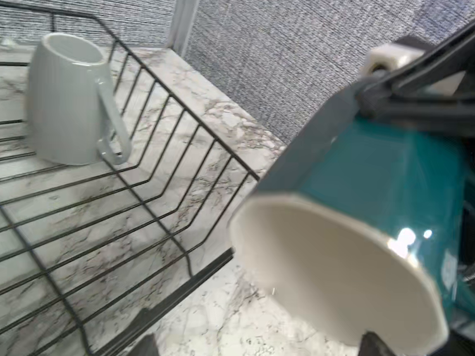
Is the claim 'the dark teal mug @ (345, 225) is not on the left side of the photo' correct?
Yes
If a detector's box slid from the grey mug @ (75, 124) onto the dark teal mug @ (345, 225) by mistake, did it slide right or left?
Right
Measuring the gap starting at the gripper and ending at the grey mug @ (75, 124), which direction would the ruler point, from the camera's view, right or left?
Left
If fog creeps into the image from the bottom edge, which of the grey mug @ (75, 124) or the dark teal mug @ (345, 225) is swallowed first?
The dark teal mug
